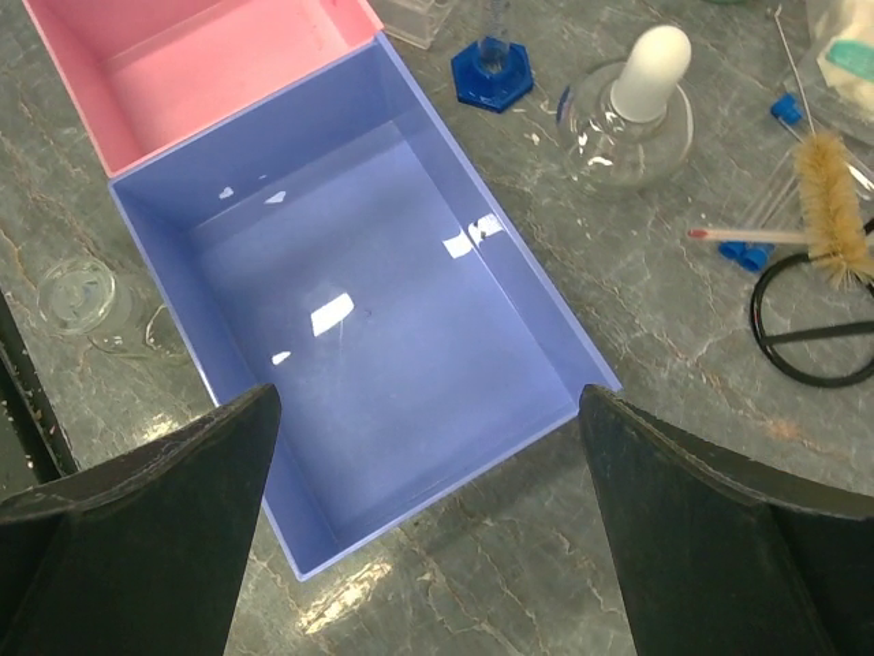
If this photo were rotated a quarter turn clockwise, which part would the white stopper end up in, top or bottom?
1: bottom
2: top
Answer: 1
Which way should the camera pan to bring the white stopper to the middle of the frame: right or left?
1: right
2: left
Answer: 1
